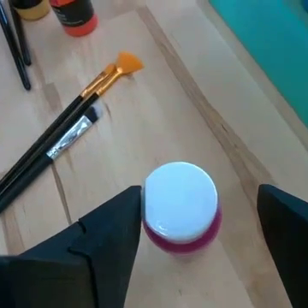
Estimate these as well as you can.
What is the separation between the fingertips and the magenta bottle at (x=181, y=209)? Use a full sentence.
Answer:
The distance from the fingertips to the magenta bottle at (x=181, y=209) is 0.021 metres.
